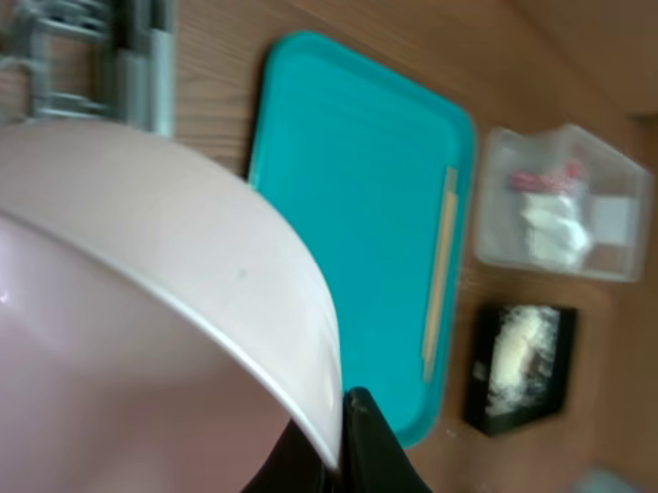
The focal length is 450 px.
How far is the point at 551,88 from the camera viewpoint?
0.706 m

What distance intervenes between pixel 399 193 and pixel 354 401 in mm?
431

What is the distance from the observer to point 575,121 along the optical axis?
2.515 feet

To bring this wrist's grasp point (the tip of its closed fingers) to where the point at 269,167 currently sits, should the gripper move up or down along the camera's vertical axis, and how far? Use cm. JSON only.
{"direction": "up", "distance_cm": 10.3}

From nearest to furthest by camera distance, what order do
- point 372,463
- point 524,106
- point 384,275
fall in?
point 372,463, point 384,275, point 524,106

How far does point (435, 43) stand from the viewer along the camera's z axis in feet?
1.699

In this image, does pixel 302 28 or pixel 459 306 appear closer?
pixel 302 28

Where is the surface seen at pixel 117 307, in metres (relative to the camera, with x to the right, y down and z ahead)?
(-0.061, 0.018, 0.129)

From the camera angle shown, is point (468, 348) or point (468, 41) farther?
point (468, 348)

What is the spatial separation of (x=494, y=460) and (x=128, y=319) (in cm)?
72.4

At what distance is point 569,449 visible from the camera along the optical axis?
0.887 metres

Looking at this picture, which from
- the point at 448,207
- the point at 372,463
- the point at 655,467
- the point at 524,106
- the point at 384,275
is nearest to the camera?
the point at 372,463

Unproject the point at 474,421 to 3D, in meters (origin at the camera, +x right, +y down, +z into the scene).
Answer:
(0.202, 0.241, 0.608)

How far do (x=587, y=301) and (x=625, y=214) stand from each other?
8.38 inches

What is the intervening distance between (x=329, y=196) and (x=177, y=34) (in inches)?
7.40

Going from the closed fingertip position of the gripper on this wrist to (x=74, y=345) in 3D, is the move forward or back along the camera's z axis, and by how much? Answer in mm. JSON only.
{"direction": "forward", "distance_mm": 33}

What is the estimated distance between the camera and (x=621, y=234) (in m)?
0.744

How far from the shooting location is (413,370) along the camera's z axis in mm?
543

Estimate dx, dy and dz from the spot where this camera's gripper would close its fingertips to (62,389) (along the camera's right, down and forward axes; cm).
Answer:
(-7.6, 0.6, 3.1)

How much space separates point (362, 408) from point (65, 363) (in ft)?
0.310

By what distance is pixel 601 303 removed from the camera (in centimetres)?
92.3

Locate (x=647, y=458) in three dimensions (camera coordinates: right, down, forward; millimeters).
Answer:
(683, 454, 928)

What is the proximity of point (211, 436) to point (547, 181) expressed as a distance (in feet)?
2.105

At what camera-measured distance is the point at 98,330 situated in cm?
13.0

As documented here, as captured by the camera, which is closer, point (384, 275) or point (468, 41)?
point (384, 275)

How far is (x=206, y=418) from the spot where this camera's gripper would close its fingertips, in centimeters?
5.5

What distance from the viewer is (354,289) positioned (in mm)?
467
